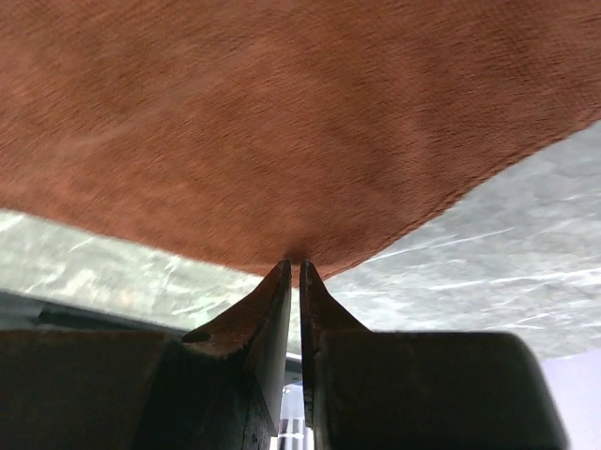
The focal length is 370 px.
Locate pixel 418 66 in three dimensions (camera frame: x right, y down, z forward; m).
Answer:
(0.027, -0.039, 0.091)

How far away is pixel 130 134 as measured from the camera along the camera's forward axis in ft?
0.356

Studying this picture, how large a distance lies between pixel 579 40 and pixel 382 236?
0.085m

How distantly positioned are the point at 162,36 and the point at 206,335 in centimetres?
6.8

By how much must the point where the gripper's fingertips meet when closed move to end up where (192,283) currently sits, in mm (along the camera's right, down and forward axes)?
(-53, 12, 38)

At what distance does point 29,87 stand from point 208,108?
4.6 centimetres

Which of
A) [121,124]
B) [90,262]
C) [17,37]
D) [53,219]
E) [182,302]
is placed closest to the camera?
[17,37]

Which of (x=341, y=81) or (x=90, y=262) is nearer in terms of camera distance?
(x=341, y=81)

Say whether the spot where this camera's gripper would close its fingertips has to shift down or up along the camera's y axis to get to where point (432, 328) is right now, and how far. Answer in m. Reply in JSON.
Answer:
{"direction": "down", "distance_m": 0.050}

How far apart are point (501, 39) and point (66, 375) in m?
0.101

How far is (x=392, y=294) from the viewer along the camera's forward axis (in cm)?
19.7

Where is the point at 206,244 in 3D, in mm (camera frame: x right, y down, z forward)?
(-43, 9, 156)

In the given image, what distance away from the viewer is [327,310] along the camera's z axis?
9.3 centimetres

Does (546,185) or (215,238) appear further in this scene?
(215,238)

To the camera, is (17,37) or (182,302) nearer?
(17,37)

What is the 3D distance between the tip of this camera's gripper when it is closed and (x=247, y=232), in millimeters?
24

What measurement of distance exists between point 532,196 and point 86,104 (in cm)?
14.5

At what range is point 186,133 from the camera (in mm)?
108

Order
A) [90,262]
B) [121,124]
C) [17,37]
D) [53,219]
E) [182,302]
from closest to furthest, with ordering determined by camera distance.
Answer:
1. [17,37]
2. [121,124]
3. [53,219]
4. [90,262]
5. [182,302]

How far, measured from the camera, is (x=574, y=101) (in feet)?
0.320

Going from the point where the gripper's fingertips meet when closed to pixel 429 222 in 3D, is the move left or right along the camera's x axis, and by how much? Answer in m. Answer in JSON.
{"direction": "right", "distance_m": 0.053}

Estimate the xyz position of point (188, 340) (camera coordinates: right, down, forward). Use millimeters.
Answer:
(-24, 24, 73)

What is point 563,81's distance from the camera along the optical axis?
0.093 meters

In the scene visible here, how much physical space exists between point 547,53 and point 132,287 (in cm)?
19.7

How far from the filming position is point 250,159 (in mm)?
116

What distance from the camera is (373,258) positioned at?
16.6cm

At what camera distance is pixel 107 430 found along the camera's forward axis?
32 mm
